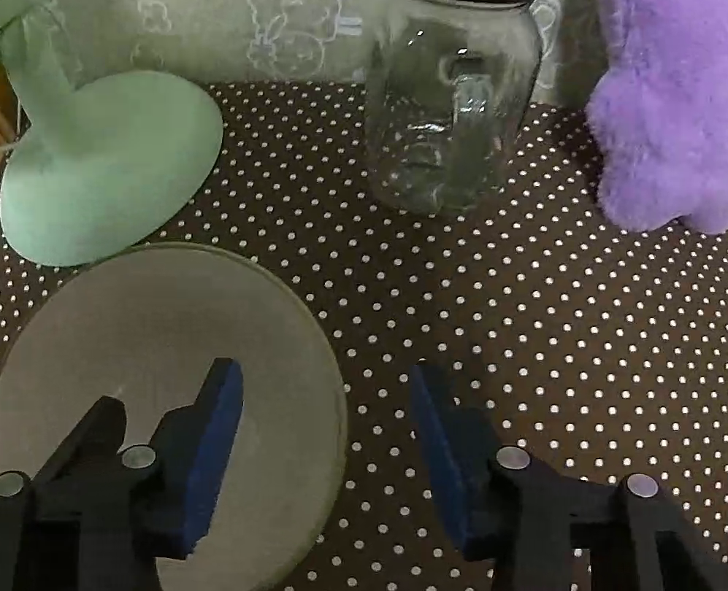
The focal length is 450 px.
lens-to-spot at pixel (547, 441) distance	18.0cm.
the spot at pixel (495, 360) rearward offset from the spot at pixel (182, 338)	5.0cm.
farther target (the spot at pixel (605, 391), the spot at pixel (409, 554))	The spot at pixel (605, 391).
